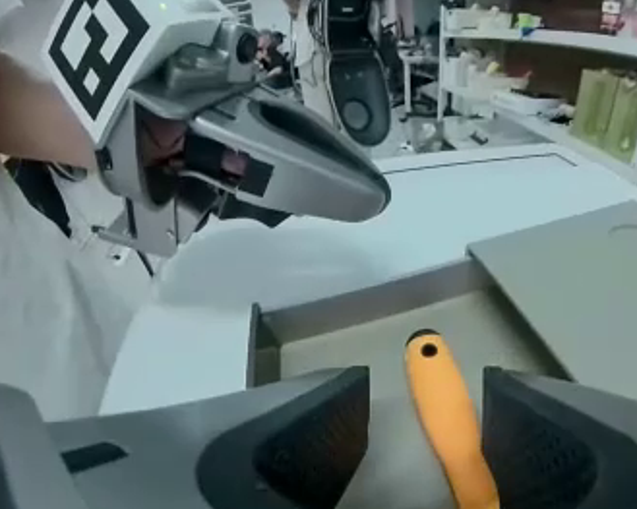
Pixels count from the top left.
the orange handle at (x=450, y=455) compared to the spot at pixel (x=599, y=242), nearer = orange handle at (x=450, y=455)
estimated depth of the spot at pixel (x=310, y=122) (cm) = 17.0
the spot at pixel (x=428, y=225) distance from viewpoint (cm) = 26.8
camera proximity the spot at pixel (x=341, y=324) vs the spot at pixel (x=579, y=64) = spot at pixel (x=341, y=324)
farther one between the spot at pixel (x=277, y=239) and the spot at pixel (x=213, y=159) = spot at pixel (x=277, y=239)
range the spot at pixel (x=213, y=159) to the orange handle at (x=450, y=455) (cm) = 17.5
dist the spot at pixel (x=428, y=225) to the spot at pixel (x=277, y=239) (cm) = 14.9
